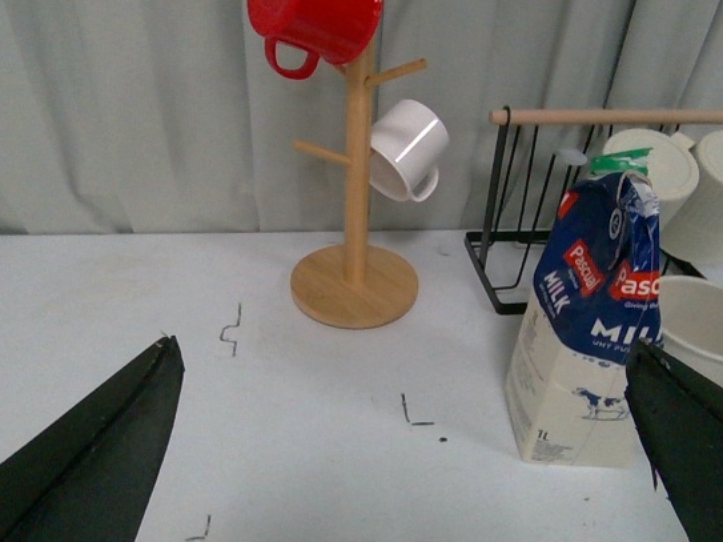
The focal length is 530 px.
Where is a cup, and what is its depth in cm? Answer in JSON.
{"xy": [409, 136], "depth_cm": 46.8}
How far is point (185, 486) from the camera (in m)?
0.349
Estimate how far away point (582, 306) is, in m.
0.300
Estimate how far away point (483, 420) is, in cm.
40.0
